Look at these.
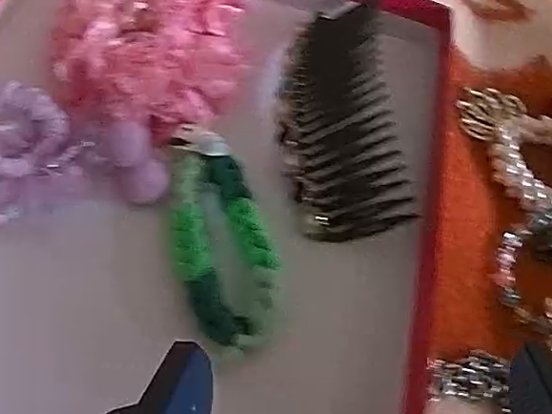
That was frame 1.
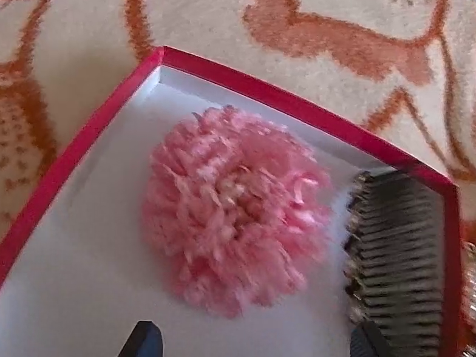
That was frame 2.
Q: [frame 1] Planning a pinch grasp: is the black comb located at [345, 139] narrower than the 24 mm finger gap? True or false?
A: false
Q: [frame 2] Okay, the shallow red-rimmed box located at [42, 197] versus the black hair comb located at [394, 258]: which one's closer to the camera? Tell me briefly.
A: Going with the shallow red-rimmed box.
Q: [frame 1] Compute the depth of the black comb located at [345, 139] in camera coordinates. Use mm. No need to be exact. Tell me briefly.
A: Roughly 224 mm.
